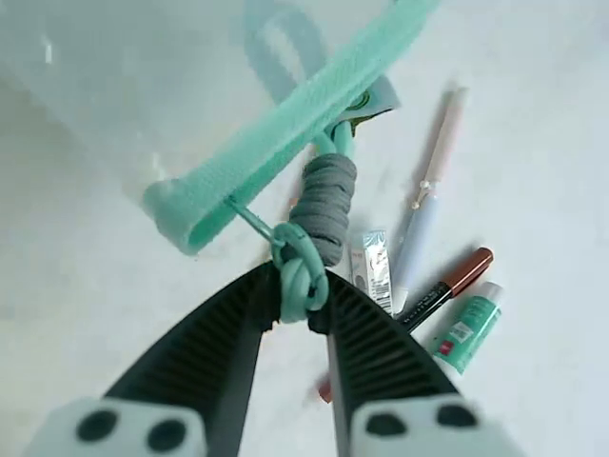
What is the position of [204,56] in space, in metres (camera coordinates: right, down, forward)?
(-0.056, -0.089, 0.222)

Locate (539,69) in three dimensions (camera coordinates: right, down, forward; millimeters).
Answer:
(161, -114, 308)

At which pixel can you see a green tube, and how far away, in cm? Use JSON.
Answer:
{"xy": [471, 330], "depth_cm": 27.5}

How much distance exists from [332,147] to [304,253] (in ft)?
0.155

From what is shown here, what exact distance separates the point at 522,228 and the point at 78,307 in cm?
27.9

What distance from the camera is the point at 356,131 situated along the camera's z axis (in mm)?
251

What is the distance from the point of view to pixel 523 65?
0.301 meters

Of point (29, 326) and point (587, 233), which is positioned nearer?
point (29, 326)

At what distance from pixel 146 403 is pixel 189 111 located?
0.557 ft

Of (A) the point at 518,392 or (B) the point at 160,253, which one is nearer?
(B) the point at 160,253

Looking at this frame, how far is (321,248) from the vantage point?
132mm

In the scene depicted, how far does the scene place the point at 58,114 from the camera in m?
0.196

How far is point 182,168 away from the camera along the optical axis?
0.218 meters

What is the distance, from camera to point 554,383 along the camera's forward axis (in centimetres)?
32.1

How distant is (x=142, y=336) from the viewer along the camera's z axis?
0.681ft

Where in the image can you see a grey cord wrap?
(324, 205)

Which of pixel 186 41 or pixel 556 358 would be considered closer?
pixel 186 41

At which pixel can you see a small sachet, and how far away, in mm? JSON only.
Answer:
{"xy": [373, 267], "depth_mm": 242}

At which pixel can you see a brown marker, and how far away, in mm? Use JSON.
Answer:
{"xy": [449, 283], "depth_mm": 272}

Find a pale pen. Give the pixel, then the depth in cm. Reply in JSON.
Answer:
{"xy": [427, 205], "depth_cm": 26.7}

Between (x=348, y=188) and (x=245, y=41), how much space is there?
13.1 cm

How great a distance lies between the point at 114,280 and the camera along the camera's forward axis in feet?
0.665
